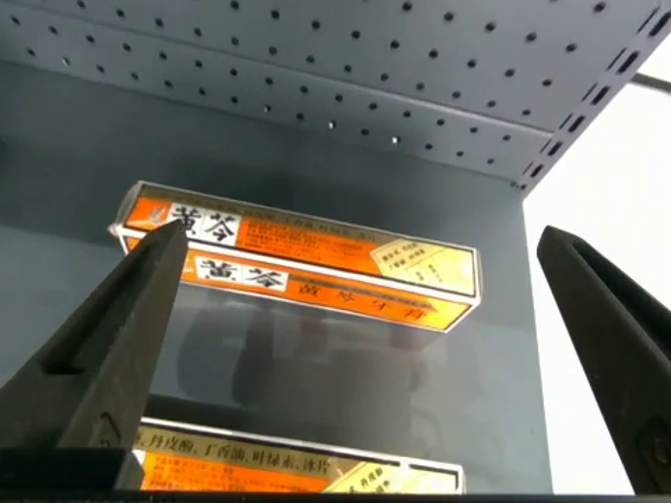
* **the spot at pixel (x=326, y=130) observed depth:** 345 millimeters
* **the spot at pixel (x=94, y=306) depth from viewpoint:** 86 millimeters
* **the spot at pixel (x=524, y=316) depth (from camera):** 305 millimeters
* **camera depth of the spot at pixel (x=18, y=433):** 64 millimeters
